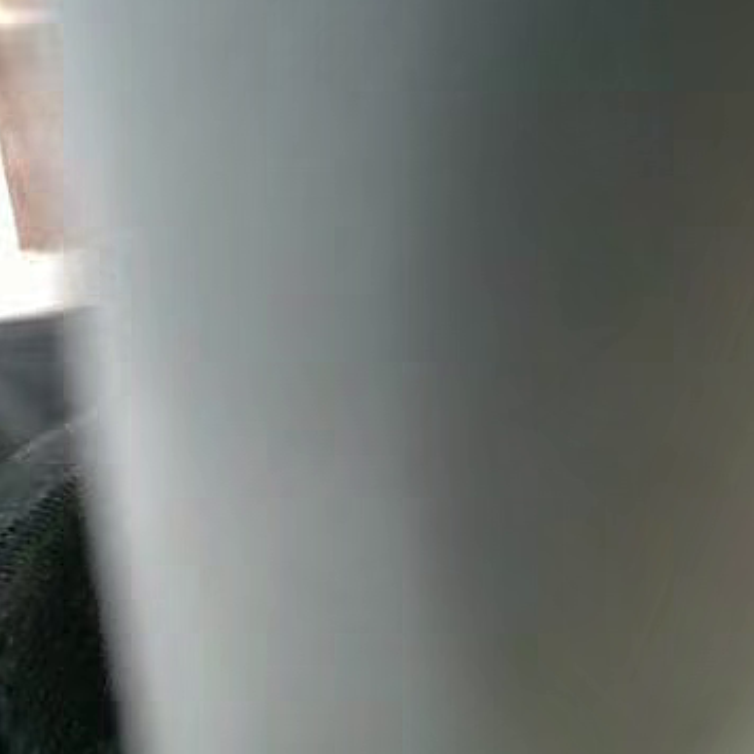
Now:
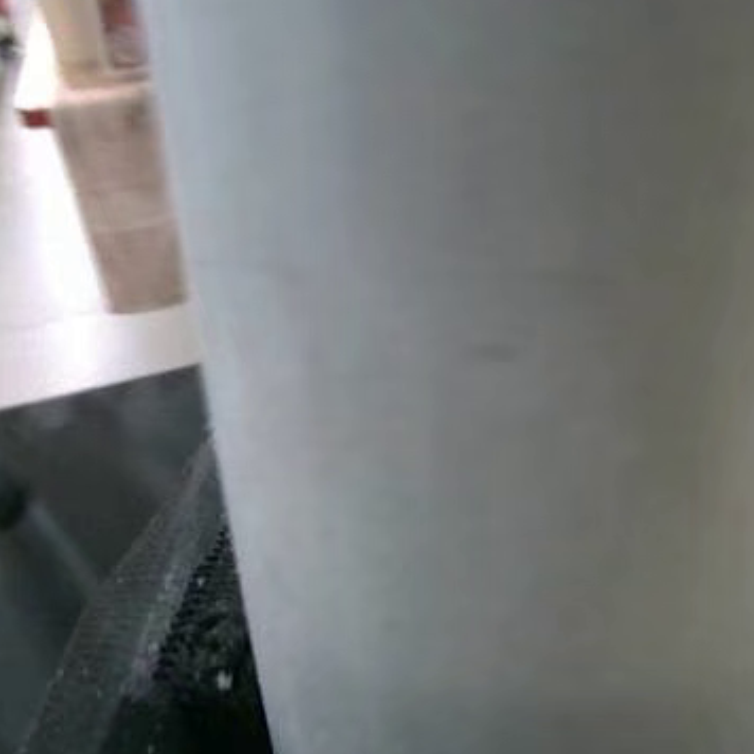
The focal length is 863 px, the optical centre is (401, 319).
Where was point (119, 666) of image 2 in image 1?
on the gripper
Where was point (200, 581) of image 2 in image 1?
on the gripper
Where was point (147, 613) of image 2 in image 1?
on the gripper
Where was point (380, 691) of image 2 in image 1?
out of view
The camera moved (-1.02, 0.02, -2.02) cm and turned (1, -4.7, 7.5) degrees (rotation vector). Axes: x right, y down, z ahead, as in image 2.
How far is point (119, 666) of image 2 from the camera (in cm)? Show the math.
Same point in image 1: it moves with the camera, so can't triangulate
Depth by eye ≈ 6.1 cm
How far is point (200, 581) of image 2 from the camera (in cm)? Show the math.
Same point in image 1: it moves with the camera, so can't triangulate
Depth by eye ≈ 6.5 cm
